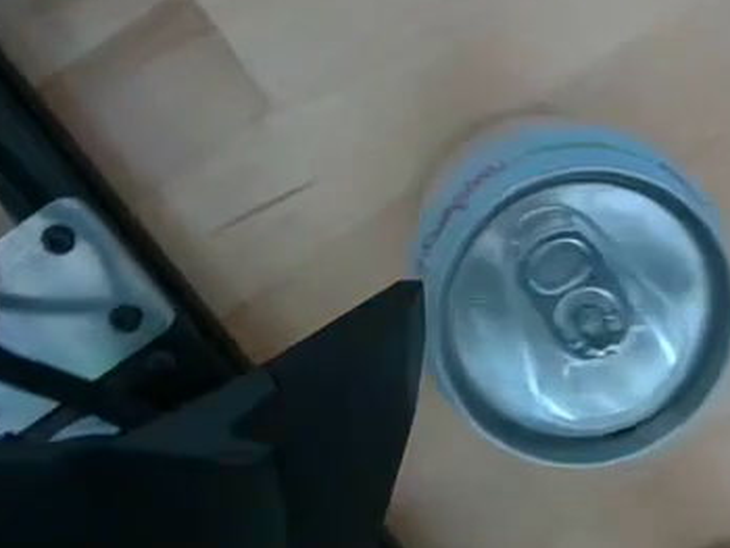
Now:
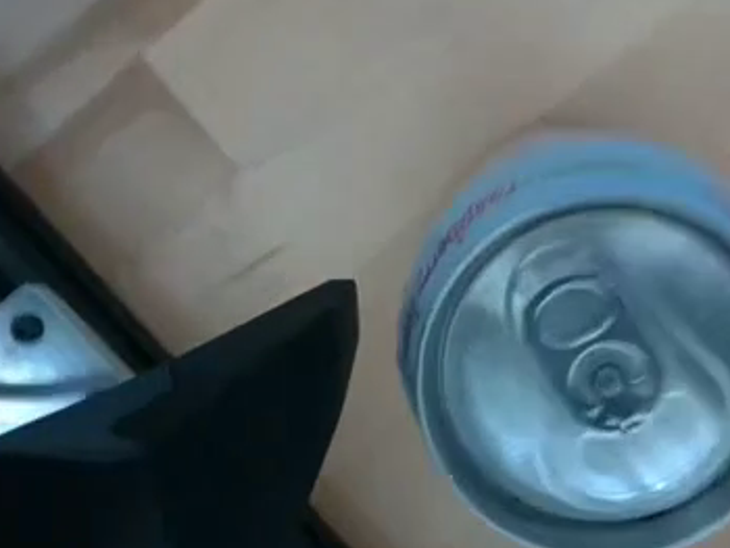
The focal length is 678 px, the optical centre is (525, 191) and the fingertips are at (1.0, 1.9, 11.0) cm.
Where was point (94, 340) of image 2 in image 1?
[123, 257]
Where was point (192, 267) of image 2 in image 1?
[213, 197]
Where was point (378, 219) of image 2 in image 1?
[392, 172]
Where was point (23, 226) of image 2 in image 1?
[51, 140]
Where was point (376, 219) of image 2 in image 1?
[390, 172]
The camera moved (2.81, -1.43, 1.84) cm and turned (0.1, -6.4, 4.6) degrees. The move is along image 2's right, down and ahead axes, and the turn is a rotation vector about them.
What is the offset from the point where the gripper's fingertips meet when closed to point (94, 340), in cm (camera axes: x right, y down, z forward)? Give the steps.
Same point in image 1: (123, 257)
Lens distortion: small
Corrected for the turn = (123, 257) rotated by (-0.1, 6.4, -4.6) degrees = (225, 282)
Disparity in x = 225 - 94 = 131 px
Pixels from centre = 225 - 525 = -300 px
Depth = (focal length · move right - pixels from centre · move ahead) / disparity = (678 · 2.81 - (-300) · 1.84) / 131 = (1905.18 - (-552)) / 131 = 2457.18 / 131 = 18.8 cm
Right of the camera ≈ -12.1 cm
Down from the camera ≈ 4.2 cm
From the fingertips = (right, down, depth) - fingertips = (-12.1, 4.2, 18.8) - (1.0, 1.9, 11.0) = (-13.1, 2.3, 7.8) cm
Would closing now pinch that exact spot? no
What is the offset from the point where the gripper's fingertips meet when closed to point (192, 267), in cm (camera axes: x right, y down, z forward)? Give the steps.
Same point in image 1: (213, 197)
Lens distortion: small
Corrected for the turn = (213, 197) rotated by (-0.1, 6.4, -4.6) degrees = (302, 219)
Disparity in x = 302 - 192 = 110 px
Pixels from centre = 302 - 525 = -223 px
Depth = (focal length · move right - pixels from centre · move ahead) / disparity = (678 · 2.81 - (-223) · 1.84) / 110 = (1905.18 - (-410.32)) / 110 = 2315.5 / 110 = 21.1 cm
Right of the camera = (x - centre x) · depth / focal length = (192 - 525) · 21.1 / 678 = -10.4 cm
Down from the camera = (y - centre y) · depth / focal length = (267 - 191) · 21.1 / 678 = 2.4 cm
From the fingertips = (right, down, depth) - fingertips = (-10.4, 2.4, 21.1) - (1.0, 1.9, 11.0) = (-11.4, 0.5, 10.1) cm
Would closing now pinch that exact spot? no
